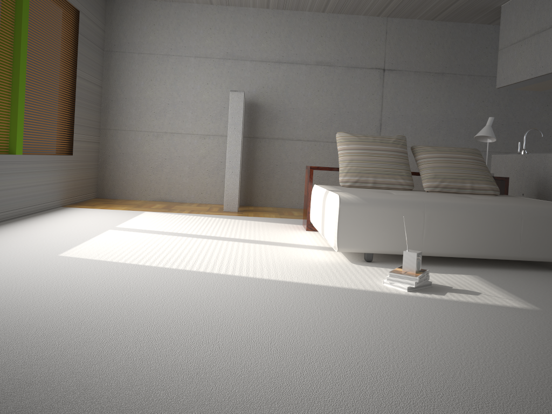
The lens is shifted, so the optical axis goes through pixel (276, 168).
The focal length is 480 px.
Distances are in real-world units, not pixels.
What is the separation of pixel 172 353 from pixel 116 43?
21.6 ft

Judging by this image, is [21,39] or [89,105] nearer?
[21,39]

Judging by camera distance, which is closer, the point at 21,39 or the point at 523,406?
the point at 523,406

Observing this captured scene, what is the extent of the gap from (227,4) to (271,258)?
5.03 meters

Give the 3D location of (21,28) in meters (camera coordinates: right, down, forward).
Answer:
(-2.60, -1.43, 4.86)

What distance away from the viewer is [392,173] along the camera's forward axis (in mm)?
4970

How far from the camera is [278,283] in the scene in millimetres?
2969

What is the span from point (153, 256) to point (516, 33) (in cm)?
558

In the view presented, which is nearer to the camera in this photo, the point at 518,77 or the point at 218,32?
the point at 518,77

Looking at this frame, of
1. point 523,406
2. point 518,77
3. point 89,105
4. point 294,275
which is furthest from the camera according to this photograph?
point 89,105

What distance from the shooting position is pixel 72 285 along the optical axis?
267 cm

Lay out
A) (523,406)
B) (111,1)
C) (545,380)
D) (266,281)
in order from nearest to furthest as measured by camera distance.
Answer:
(523,406) < (545,380) < (266,281) < (111,1)

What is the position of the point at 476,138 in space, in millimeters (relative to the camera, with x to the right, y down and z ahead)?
(2374, -362, 5634)

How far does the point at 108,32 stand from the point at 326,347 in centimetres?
680

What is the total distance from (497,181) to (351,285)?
331cm

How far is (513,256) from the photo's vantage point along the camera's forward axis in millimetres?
3727

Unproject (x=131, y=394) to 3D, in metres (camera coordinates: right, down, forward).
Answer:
(-0.46, 0.72, 1.51)

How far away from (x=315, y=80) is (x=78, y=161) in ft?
12.3

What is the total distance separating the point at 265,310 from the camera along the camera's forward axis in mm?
2418

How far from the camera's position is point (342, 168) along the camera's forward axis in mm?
5021

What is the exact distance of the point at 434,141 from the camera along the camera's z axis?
25.3 feet

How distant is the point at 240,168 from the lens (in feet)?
23.8

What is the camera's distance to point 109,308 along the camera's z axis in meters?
2.32
